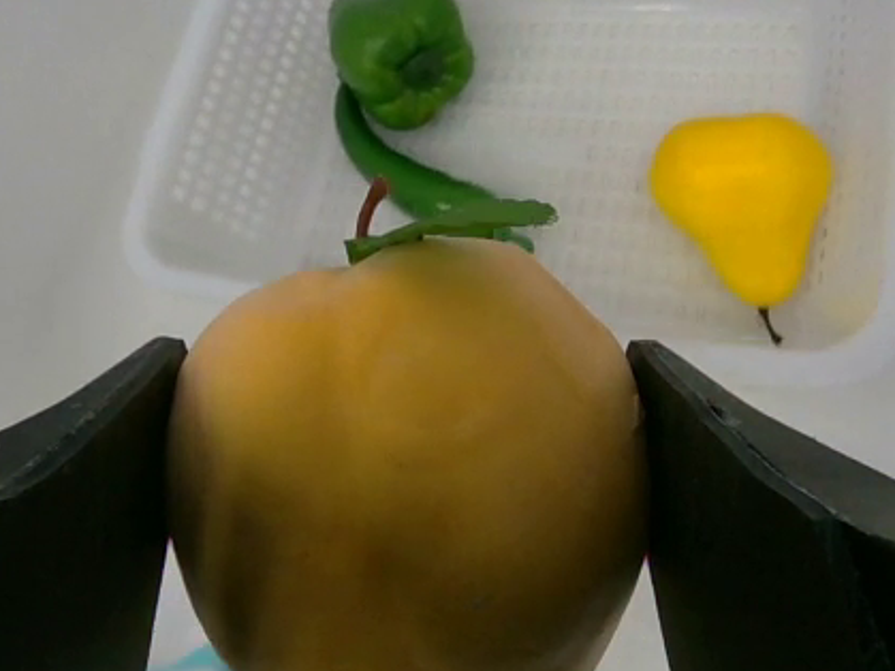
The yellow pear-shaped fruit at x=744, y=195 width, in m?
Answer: I'd say 0.068 m.
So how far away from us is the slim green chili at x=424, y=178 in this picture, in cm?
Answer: The slim green chili at x=424, y=178 sits about 44.9 cm away.
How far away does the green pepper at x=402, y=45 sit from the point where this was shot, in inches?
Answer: It's roughly 17.3 in from the lens.
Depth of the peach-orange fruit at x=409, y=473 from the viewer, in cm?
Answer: Estimated at 10.3 cm.
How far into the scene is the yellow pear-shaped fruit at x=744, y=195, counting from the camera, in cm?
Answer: The camera is 35.3 cm from the yellow pear-shaped fruit at x=744, y=195.
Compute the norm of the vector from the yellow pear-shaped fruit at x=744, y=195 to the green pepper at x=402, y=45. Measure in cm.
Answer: Roughly 19.1 cm in a straight line.
